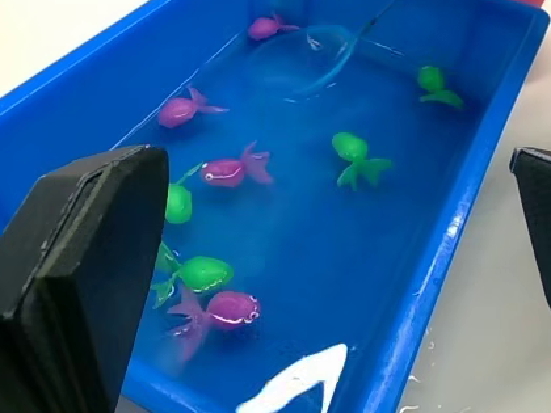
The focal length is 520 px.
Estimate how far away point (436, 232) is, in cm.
19.5
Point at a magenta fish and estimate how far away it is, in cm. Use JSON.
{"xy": [232, 310], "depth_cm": 21.4}
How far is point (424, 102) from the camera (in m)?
0.339
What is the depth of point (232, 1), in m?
0.319
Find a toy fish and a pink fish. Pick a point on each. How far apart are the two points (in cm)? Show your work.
Toy fish: pixel (349, 146), depth ≈ 29.6 cm
Pink fish: pixel (226, 172), depth ≈ 27.6 cm
Difference across the image ≈ 6.9 cm
Depth difference = 29.6 − 27.6 = 2.0 cm
Total distance = √(difference across the image² + depth difference²) = √(6.9² + 2.0²) = 7.2 cm
